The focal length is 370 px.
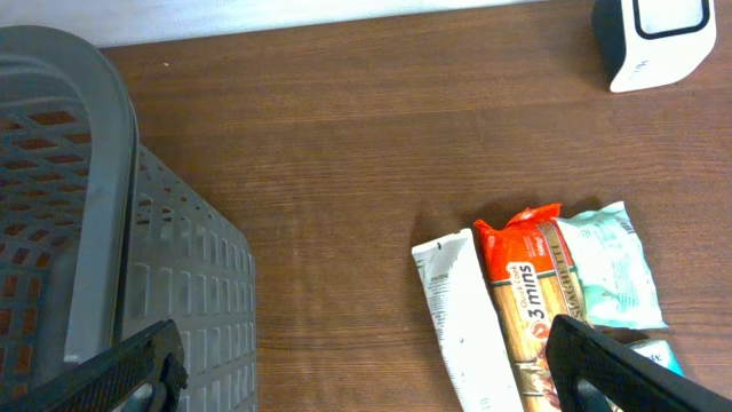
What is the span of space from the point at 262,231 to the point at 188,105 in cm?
20.9

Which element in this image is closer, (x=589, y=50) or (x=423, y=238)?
(x=423, y=238)

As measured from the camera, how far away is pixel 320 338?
0.400m

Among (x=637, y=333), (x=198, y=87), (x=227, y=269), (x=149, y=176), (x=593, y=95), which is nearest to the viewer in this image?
(x=149, y=176)

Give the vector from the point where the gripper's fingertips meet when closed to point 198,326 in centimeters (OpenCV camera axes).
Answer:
(-11.7, 4.9, 16.2)

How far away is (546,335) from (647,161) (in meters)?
0.236

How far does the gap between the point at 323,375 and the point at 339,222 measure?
166 mm

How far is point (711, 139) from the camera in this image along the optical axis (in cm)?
41.4

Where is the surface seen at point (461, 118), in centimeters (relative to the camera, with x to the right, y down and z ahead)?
(11.3, -10.8, 45.0)

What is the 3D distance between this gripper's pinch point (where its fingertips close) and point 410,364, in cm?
32.0

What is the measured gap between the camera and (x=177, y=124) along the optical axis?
0.489 m

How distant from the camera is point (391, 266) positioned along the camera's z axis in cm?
41.3

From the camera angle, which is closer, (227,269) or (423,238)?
(227,269)

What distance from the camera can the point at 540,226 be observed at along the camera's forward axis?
1.231 feet

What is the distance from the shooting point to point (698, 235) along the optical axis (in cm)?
38.9

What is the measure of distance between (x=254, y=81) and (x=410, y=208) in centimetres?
26.9

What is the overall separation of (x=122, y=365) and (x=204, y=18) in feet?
1.768

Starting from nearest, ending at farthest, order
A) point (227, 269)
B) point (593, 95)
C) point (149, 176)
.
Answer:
point (149, 176) < point (227, 269) < point (593, 95)

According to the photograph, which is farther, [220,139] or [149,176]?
[220,139]

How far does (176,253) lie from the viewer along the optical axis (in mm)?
236

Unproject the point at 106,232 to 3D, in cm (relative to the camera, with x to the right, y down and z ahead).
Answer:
(-10.2, 1.0, 14.3)

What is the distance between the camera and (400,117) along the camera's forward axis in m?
0.458

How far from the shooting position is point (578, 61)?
1.491 feet

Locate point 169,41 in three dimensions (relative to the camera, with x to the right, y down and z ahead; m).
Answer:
(-0.283, -0.236, 0.525)

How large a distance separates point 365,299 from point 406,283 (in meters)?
0.048

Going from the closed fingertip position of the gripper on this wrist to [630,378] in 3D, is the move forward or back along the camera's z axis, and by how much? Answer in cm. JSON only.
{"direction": "back", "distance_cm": 3.0}

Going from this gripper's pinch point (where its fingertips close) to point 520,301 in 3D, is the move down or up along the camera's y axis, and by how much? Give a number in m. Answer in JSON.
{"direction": "down", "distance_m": 0.057}
